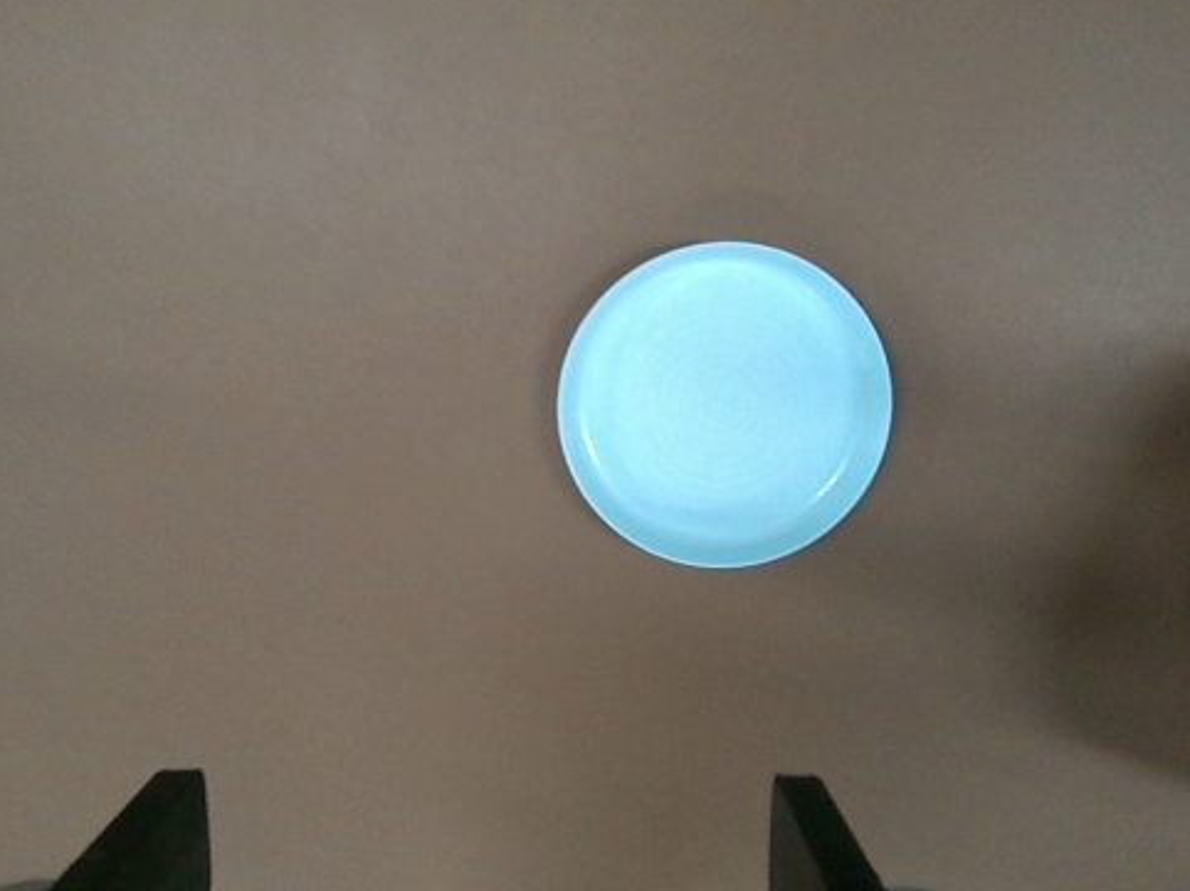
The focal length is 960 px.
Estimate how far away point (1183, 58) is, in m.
0.495
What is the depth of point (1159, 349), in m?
0.528
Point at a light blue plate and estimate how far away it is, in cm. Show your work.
Pixel: (724, 393)
Opposite edges: (559, 404), (892, 404)
Span in pixels = 892 - 559 = 333 px
Actual span ≈ 18.6 cm
Distance = focal length * actual span / span in pixels = 960 * 18.6 / 333 = 53.6 cm
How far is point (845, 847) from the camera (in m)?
0.127
